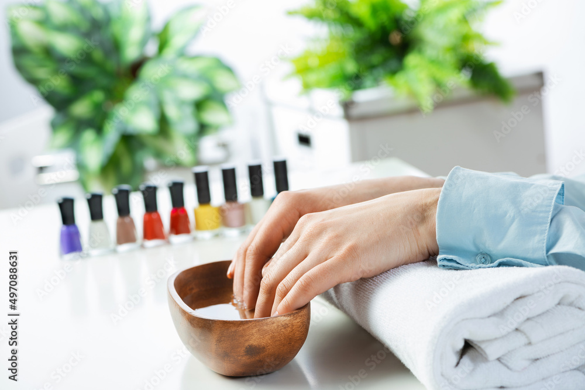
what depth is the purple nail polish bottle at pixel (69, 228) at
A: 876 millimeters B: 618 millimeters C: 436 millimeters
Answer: A: 876 millimeters
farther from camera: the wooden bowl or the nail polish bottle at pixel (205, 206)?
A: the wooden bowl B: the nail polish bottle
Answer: B: the nail polish bottle
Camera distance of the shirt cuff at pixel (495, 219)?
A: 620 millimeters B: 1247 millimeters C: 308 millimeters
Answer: A: 620 millimeters
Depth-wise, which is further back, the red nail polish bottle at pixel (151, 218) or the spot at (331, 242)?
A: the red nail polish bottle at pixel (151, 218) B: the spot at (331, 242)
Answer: A: the red nail polish bottle at pixel (151, 218)
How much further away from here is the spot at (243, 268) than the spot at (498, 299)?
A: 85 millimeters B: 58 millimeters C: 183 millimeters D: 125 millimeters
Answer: D: 125 millimeters
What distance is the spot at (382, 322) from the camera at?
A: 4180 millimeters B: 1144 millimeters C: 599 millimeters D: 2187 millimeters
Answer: C: 599 millimeters
